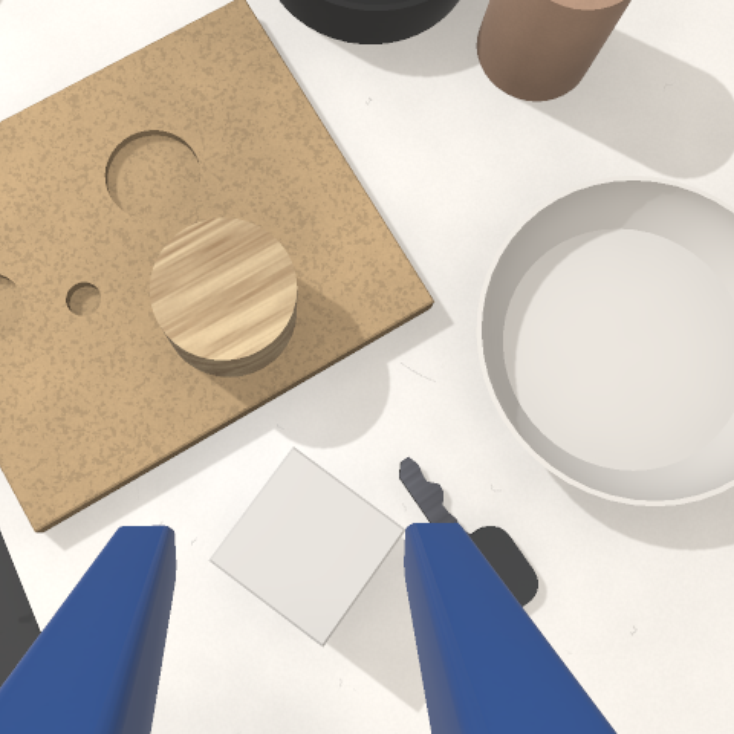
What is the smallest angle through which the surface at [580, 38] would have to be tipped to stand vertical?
about 0 deg
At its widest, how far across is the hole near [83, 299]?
about 9 mm
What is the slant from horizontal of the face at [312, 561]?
about 0 deg
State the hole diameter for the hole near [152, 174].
about 24 mm
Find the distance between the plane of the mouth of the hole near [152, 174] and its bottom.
about 3 mm
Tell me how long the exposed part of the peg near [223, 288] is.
about 22 mm
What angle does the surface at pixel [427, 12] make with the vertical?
about 3 deg
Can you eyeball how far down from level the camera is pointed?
about 79 deg
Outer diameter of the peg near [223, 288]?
about 34 mm
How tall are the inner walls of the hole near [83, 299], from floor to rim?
about 4 mm
